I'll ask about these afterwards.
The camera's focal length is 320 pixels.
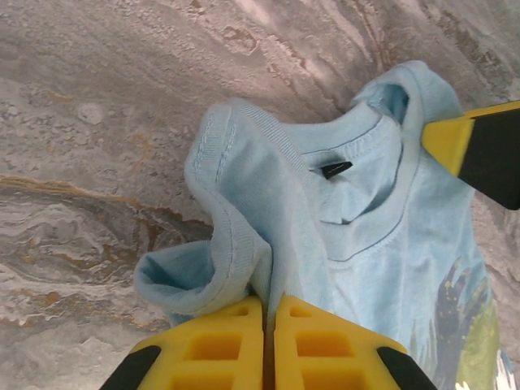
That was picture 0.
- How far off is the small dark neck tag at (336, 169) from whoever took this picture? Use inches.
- 7.0 in
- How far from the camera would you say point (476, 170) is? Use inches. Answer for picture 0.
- 7.2 in
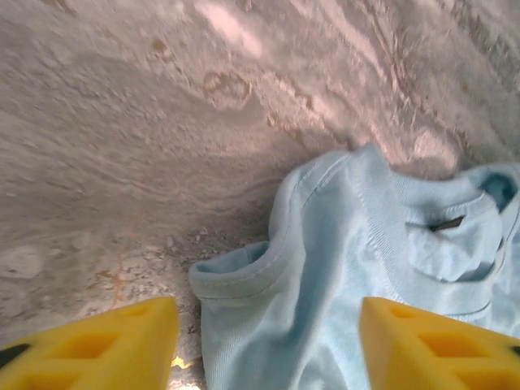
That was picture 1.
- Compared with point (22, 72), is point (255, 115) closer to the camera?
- no
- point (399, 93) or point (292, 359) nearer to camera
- point (292, 359)
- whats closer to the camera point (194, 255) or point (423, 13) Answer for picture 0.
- point (194, 255)
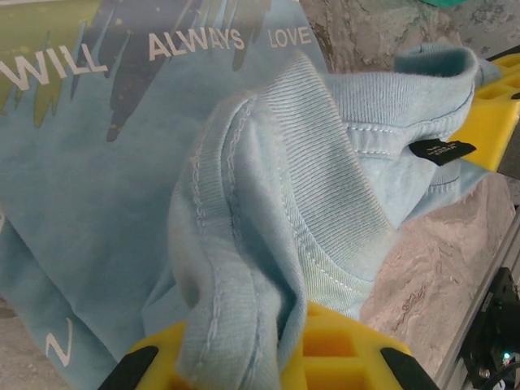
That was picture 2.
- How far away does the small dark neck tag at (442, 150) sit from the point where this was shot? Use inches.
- 4.9 in
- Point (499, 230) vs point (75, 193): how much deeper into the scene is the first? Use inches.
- 14.8 in
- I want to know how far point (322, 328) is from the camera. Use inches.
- 2.8 in
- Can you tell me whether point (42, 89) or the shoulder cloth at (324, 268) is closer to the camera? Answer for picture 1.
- point (42, 89)
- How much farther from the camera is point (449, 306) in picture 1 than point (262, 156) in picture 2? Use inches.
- 4.3 in
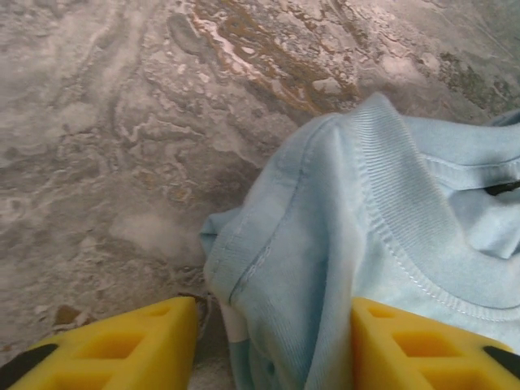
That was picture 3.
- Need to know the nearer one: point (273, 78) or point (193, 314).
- point (193, 314)
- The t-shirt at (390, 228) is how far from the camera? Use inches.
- 3.7 in
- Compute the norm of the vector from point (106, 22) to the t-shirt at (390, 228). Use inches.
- 4.2 in
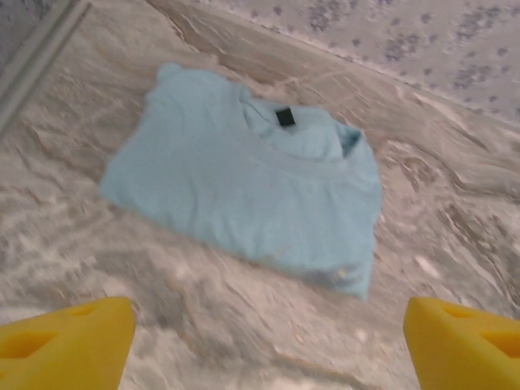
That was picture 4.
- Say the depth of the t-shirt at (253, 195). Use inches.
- 11.0 in
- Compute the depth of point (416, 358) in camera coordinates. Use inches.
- 3.5 in
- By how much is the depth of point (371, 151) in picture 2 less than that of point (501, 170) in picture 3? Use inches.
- 1.1 in
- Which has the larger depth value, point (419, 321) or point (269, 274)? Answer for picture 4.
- point (269, 274)
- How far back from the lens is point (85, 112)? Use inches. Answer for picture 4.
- 12.0 in
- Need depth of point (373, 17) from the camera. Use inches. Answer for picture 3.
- 6.7 in
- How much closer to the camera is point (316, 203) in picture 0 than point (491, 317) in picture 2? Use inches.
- 9.5 in
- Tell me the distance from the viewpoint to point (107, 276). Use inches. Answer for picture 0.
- 5.7 in
